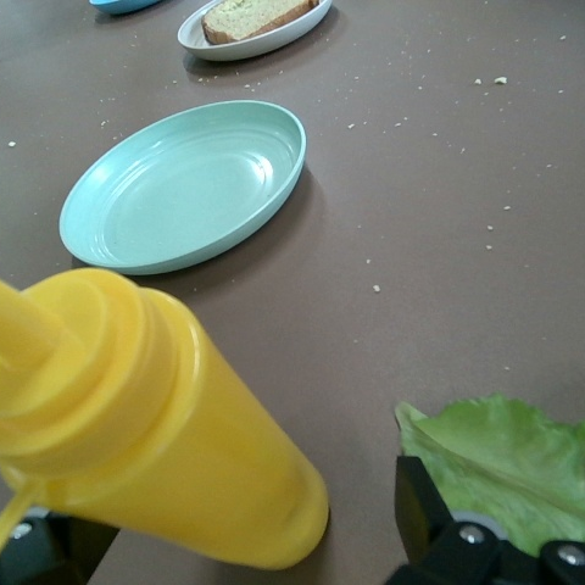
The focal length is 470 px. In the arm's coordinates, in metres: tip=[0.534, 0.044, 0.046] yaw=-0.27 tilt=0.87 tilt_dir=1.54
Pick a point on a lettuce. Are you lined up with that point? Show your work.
Lettuce: pixel (562, 463)
Going straight down, the gripper lands at: (265, 466)
Gap right in the image ≈ 0.102 m
Gap up in the image ≈ 0.002 m
Image right, in the arm's axes = (cos(yaw), sin(yaw)) = (cos(-0.27), sin(-0.27)) = (0.964, -0.267)
Image up, in the arm's axes = (-sin(yaw), cos(yaw)) = (0.267, 0.964)
Move = gap right * image right + gap up * image up = 0.102 * (0.964, -0.267) + 0.002 * (0.267, 0.964) = (0.099, -0.025) m
New position = tip + move = (0.534, 0.044) + (0.099, -0.025) = (0.633, 0.019) m
Length of the move = sqrt(0.099^2 + (-0.025)^2) = 0.102 m
Lined up (within 0.02 m)? 0.102 >= 0.02, so no
